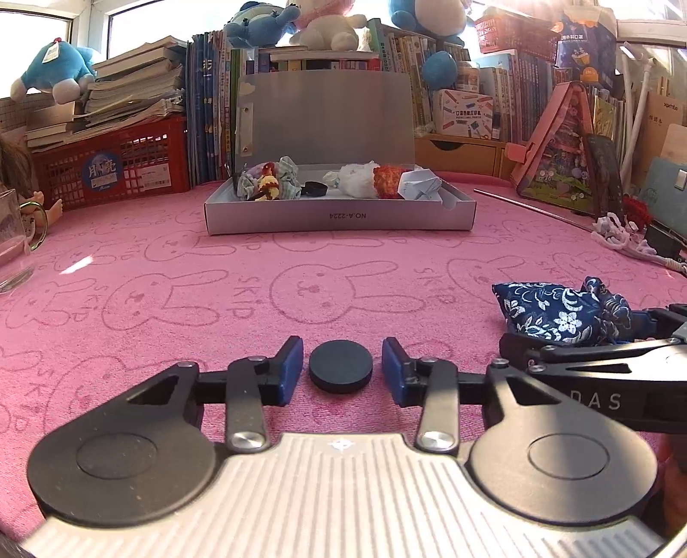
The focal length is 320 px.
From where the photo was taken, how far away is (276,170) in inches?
15.96

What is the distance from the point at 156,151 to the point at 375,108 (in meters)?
0.40

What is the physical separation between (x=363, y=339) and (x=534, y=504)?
150mm

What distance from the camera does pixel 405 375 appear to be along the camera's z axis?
0.10m

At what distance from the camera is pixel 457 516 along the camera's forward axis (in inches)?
1.52

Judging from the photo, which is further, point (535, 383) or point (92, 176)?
point (92, 176)

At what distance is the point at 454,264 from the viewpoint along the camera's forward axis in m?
0.27

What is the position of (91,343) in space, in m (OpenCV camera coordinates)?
(-0.168, 0.049, 0.162)

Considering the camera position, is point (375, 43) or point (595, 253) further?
point (375, 43)

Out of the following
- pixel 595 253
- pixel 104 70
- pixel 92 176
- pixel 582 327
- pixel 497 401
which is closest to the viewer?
pixel 497 401

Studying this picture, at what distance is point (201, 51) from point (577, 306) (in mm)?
624

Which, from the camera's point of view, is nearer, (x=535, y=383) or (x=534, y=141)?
(x=535, y=383)

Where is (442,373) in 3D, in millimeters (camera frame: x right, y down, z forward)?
(31, 33, 95)

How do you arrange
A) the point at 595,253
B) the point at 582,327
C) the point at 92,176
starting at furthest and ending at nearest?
the point at 92,176 → the point at 595,253 → the point at 582,327

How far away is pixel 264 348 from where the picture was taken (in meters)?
0.18

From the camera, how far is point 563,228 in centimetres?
38.4

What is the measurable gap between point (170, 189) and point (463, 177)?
1.823 feet

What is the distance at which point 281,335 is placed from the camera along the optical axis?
0.19 meters

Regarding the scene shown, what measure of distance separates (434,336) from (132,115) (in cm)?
55.2

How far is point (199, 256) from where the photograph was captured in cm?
27.8

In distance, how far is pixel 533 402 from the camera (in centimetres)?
7.4

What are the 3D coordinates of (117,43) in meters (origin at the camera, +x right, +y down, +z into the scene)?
(-0.605, -0.609, 0.531)

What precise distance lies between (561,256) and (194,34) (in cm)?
87.7
